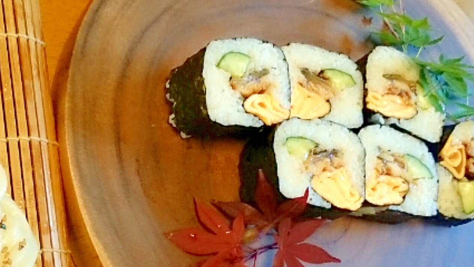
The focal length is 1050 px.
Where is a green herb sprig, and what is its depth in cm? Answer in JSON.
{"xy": [414, 42], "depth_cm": 56.6}
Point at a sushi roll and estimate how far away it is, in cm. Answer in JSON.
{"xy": [229, 88], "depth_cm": 52.9}
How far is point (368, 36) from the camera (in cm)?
57.4
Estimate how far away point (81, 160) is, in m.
0.487
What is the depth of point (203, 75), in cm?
51.8
